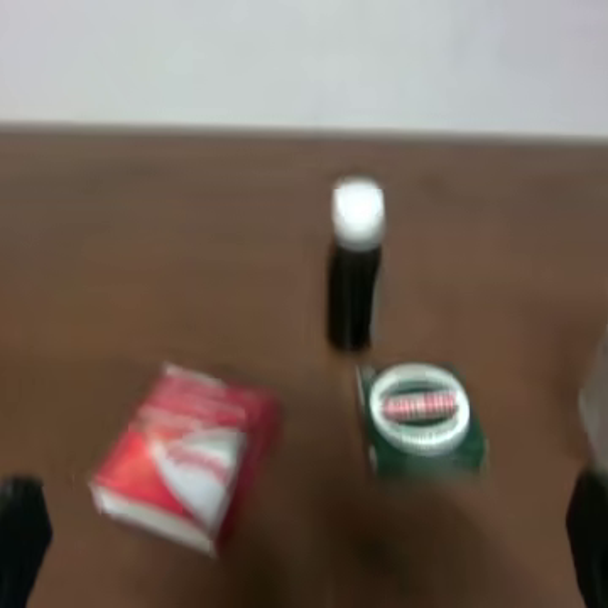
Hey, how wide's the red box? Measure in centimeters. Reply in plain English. From the image, the width of the red box is estimated at 7.3 cm.
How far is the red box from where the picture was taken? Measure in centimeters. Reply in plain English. Measured from the camera, the red box is 28.3 cm away.
